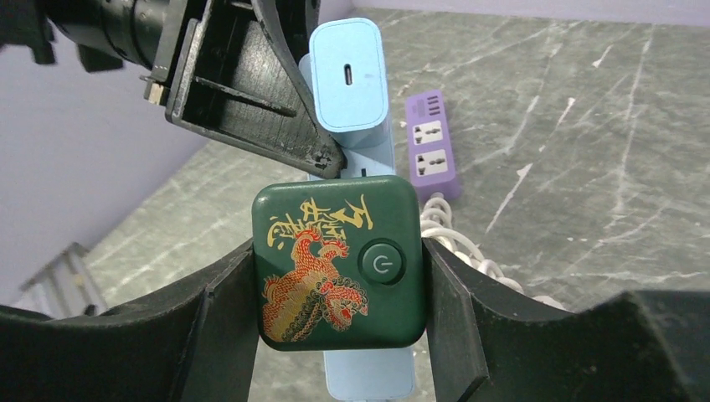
Operator: How far from the camera would you say the dark green socket cube is? A rough figure will do.
Robot: 0.12 m
Operator: Check whether the width of the purple power strip at pixel <432, 167> is under 0.02 m.
Robot: No
Operator: How wide is the dark green socket cube from the gripper's point of view? A rough figure will do.
Robot: 0.05 m
Operator: If you measured straight from the dark green socket cube at pixel <338, 263> to the purple power strip at pixel <432, 167> with a ruler, what would you get? A rough figure will do.
Robot: 0.30 m
Operator: Camera-wise, the light blue socket strip at pixel <368, 374> or the purple power strip at pixel <432, 167>, which is closer?
Robot: The light blue socket strip
